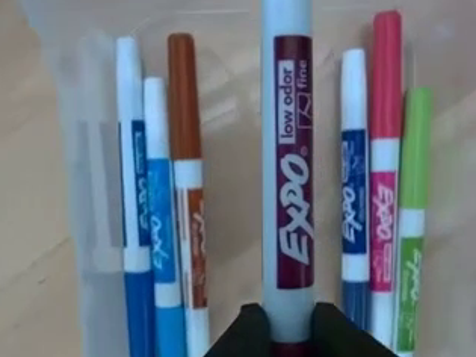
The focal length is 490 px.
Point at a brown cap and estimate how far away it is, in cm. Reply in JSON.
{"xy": [183, 82], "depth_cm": 18.7}
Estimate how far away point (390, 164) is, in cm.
18.8
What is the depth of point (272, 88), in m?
0.09
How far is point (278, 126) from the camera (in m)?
0.09
